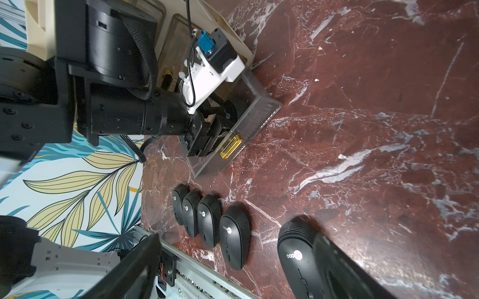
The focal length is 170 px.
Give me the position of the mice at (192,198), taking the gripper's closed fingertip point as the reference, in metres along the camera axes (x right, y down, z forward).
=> (-0.099, 0.060, 0.291)
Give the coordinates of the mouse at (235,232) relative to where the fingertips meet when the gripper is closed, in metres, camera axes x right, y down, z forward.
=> (0.000, 0.080, 0.182)
